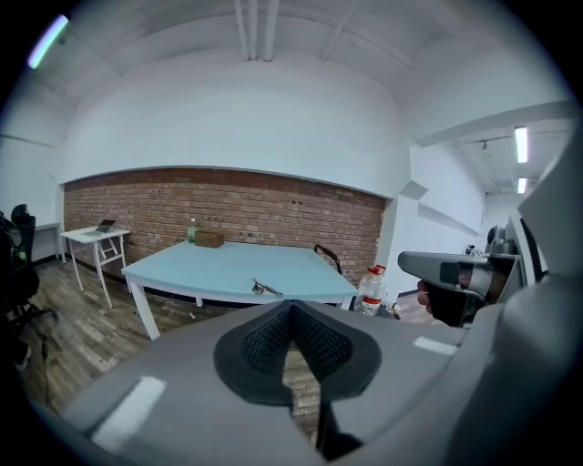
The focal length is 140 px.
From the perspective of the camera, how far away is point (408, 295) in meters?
1.795

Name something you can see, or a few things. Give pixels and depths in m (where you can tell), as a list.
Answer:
- small white table (94, 239)
- white plaster (238, 110): 0.946 m
- red brick wall (229, 205): 1.201 m
- dark chair (332, 256): 0.927 m

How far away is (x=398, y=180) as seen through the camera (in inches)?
50.09

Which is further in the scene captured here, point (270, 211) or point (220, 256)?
point (270, 211)

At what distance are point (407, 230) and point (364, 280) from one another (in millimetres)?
876

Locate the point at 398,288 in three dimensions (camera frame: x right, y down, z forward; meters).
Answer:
(1.424, 0.735, 1.482)

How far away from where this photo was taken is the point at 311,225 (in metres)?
1.360

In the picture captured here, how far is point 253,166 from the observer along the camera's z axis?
1062 millimetres

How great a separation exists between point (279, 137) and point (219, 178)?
2.142 ft

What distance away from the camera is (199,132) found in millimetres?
920

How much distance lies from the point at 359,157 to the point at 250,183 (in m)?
1.101

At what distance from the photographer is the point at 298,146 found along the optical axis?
1.094m

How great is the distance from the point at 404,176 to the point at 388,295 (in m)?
1.458

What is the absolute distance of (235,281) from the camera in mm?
584

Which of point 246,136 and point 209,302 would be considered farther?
point 209,302

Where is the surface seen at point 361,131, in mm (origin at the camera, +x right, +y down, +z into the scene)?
(733, -1067, 1157)

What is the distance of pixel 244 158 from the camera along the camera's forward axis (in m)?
1.038

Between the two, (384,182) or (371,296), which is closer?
(371,296)
